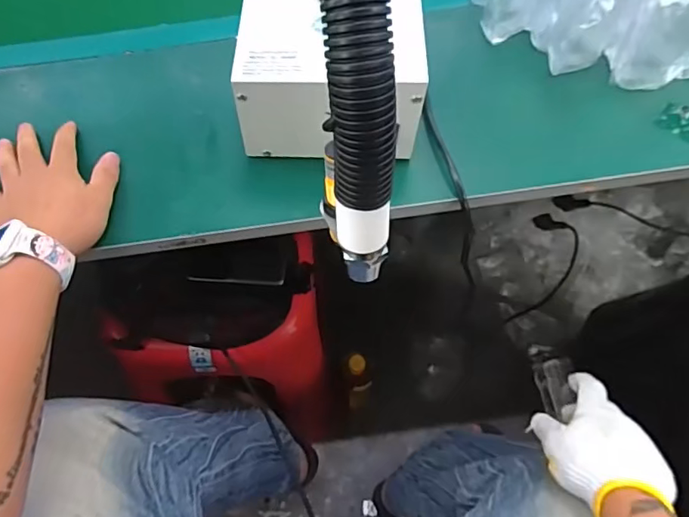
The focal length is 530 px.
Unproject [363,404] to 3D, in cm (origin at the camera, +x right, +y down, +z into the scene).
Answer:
(2.9, 29.0, 110.6)

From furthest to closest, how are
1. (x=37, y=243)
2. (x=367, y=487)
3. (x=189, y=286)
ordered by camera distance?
1. (x=367, y=487)
2. (x=189, y=286)
3. (x=37, y=243)

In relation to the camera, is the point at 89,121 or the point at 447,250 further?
the point at 447,250

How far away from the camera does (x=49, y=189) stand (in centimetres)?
44.0

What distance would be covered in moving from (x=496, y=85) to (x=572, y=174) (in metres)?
0.12

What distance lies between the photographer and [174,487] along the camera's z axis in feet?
1.79

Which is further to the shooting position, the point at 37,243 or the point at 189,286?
the point at 189,286

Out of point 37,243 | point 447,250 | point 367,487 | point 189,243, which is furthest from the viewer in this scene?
point 447,250

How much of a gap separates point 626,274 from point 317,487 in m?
0.75

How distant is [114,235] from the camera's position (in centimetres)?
45.2

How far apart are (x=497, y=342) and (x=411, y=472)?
0.37m

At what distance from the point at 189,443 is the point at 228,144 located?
35.9cm

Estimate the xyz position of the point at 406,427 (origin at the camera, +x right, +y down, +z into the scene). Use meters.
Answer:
(0.113, 0.332, 1.111)

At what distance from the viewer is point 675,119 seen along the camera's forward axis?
1.757 feet

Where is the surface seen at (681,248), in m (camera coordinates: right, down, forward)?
(0.713, -0.029, 1.233)

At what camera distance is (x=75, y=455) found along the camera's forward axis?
483mm

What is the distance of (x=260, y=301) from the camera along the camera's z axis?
690mm

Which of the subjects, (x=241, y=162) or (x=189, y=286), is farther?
(x=189, y=286)

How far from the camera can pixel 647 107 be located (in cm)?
53.9

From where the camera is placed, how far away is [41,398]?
14.58 inches

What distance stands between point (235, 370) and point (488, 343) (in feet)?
2.14

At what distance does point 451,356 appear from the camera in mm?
1145

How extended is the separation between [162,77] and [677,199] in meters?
1.15
